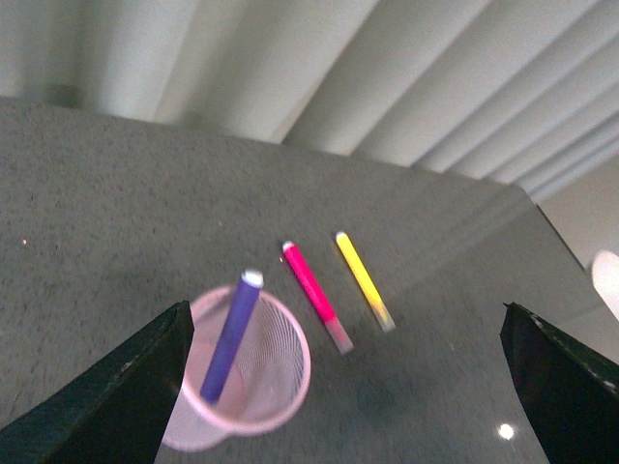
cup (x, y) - (242, 387)
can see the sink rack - no
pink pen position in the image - (314, 293)
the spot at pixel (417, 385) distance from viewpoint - 44.0 cm
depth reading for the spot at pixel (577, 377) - 7.5 cm
